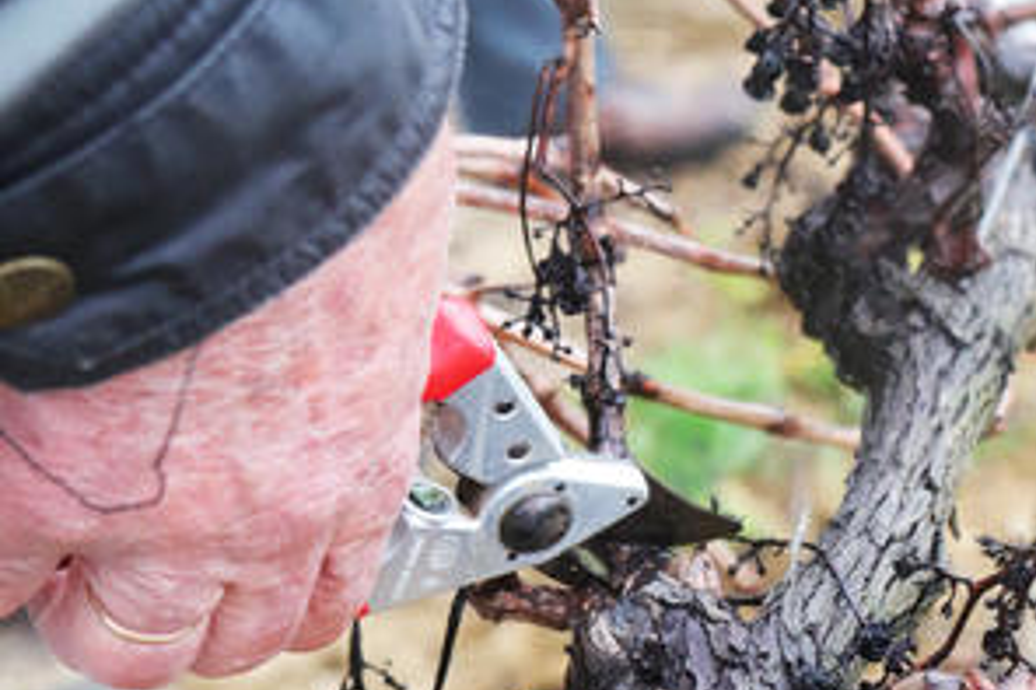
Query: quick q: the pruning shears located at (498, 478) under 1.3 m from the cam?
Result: yep
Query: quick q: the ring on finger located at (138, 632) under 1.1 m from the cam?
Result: yep
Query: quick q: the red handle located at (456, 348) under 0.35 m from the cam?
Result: nope
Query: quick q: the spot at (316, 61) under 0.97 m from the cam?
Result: yep
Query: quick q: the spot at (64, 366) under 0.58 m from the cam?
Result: yep
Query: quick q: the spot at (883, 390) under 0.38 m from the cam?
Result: nope
